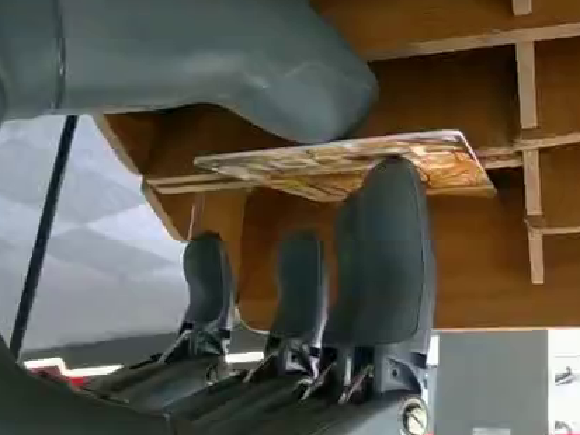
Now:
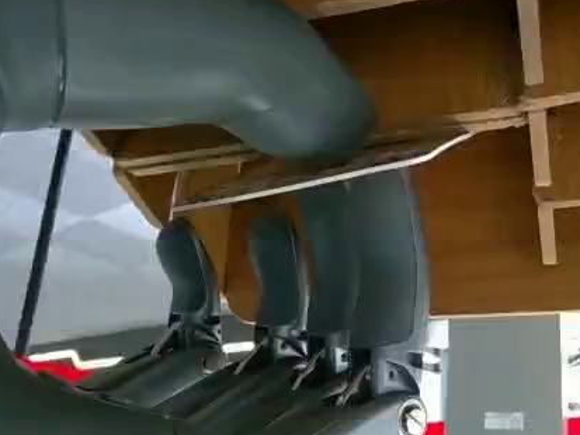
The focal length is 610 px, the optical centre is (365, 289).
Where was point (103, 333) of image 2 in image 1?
[89, 341]
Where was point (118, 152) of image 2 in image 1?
[148, 170]
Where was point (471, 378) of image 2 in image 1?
[462, 393]
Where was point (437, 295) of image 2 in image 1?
[438, 307]
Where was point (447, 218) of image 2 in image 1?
[447, 241]
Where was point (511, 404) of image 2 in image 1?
[500, 418]
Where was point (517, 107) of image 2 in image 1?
[513, 147]
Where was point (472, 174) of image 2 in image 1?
[471, 202]
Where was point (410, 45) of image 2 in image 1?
[420, 89]
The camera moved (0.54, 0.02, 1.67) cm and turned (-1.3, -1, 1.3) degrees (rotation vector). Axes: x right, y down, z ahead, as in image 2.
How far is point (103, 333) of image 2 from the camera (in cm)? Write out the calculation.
Match in image 1: (89, 341)
Lens distortion: small
Corrected for the turn = (89, 341) rotated by (1.3, 1, -1.3) degrees = (103, 333)
Shift in x = 103 - 103 = 0 px, too small to triangulate
Estimated depth ≈ 372.2 cm
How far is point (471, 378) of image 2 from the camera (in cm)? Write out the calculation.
Match in image 1: (462, 393)
Lens distortion: small
Corrected for the turn = (462, 393) rotated by (1.3, 1, -1.3) degrees = (475, 377)
Shift in x = 475 - 471 = 4 px, too small to triangulate
Estimated depth ≈ 108.1 cm
